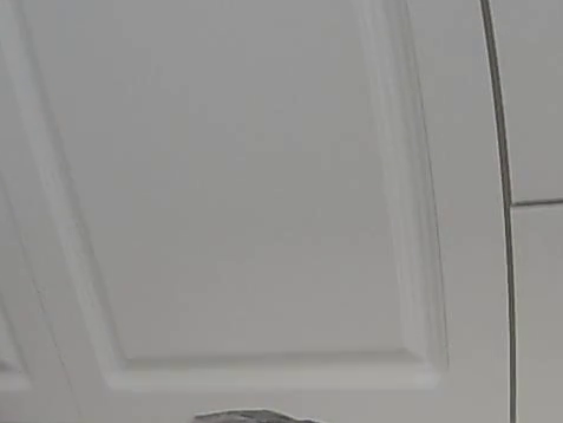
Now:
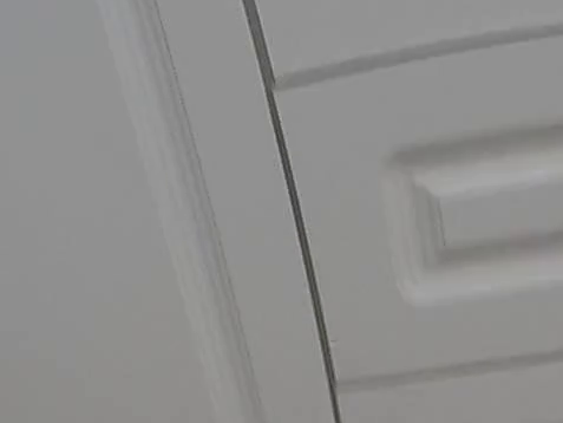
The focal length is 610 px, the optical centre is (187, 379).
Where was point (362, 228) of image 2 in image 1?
[548, 47]
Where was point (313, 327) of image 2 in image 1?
[495, 142]
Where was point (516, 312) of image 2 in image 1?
out of view
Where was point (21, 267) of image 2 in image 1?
[216, 73]
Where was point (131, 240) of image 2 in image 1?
[328, 48]
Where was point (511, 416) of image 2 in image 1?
out of view
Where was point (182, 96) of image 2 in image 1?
out of view
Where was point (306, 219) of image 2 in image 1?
[496, 35]
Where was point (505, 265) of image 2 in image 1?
out of view
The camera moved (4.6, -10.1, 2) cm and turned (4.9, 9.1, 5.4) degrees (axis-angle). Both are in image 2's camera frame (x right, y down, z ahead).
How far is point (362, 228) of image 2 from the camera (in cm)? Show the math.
Match in image 1: (548, 47)
Lens distortion: too large to triangulate
Estimated depth ≈ 32.4 cm
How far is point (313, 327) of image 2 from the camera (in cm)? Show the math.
Match in image 1: (495, 142)
Lens distortion: too large to triangulate
Estimated depth ≈ 35.9 cm
